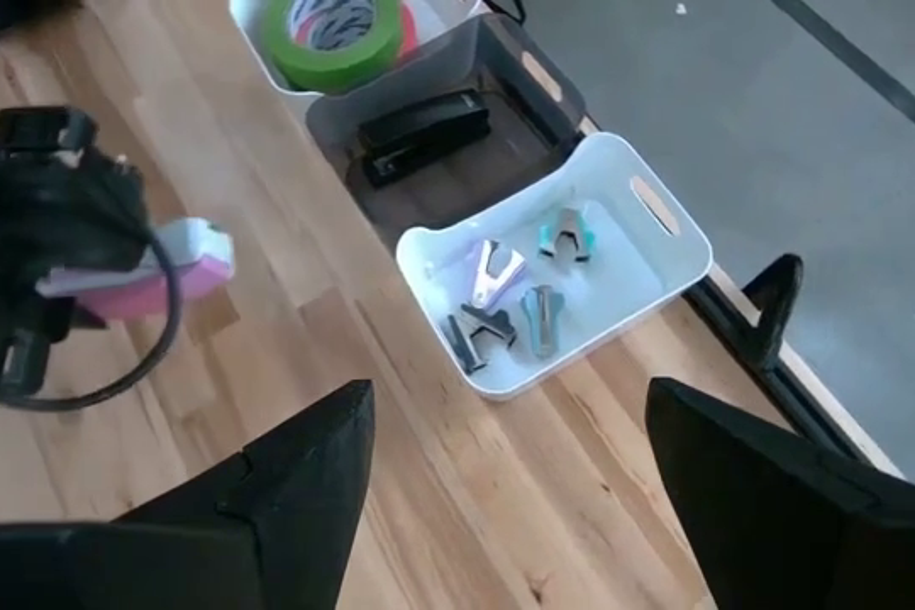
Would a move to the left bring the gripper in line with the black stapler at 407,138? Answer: Yes
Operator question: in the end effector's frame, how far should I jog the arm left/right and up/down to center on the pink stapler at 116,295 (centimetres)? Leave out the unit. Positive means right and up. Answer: -24.0, -6.2
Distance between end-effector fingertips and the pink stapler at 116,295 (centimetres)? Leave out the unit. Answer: 34.3
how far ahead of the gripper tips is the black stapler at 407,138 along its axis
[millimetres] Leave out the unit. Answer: 392
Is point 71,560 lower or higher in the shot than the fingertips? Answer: Lower
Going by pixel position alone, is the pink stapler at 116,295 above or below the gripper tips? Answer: Above
